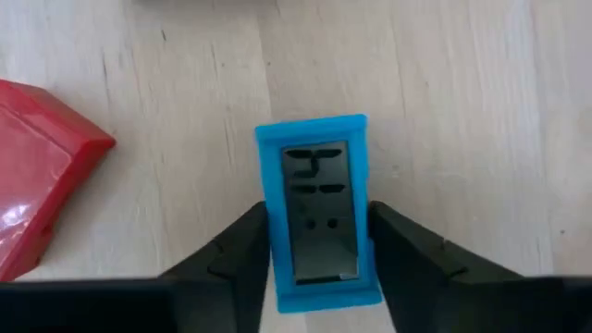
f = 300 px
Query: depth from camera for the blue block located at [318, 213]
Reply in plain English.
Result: 0.097 m from the camera.
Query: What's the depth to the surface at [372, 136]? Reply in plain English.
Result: The surface at [372, 136] sits about 0.100 m away.
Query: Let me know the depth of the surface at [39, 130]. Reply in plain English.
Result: The surface at [39, 130] sits about 0.089 m away.
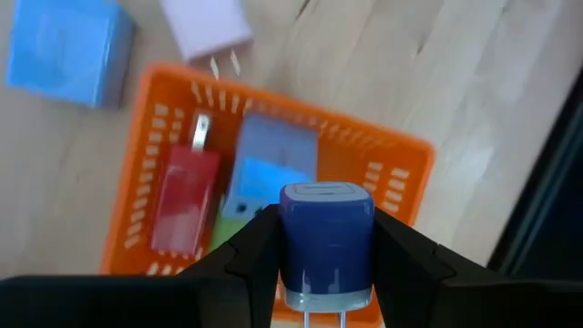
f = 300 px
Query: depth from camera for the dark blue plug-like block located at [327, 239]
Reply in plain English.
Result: 0.082 m from the camera.
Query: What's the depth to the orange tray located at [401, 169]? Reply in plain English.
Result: The orange tray located at [401, 169] sits about 0.178 m away.
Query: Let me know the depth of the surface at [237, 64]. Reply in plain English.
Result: The surface at [237, 64] sits about 0.187 m away.
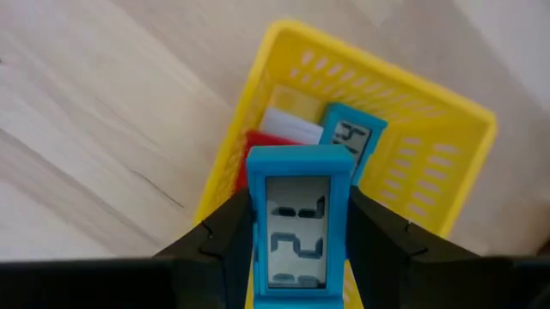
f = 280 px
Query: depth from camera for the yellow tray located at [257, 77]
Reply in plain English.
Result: 0.111 m from the camera.
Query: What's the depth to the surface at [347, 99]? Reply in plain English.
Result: The surface at [347, 99] sits about 0.160 m away.
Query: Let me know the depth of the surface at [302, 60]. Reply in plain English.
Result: The surface at [302, 60] sits about 0.130 m away.
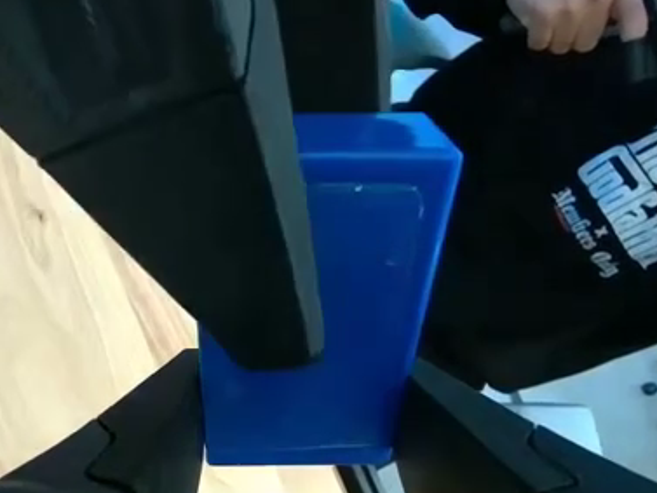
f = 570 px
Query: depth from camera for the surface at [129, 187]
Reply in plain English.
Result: 0.060 m from the camera.
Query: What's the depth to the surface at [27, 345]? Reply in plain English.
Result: The surface at [27, 345] sits about 0.255 m away.
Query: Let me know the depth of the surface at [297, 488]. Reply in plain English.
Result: The surface at [297, 488] sits about 0.339 m away.
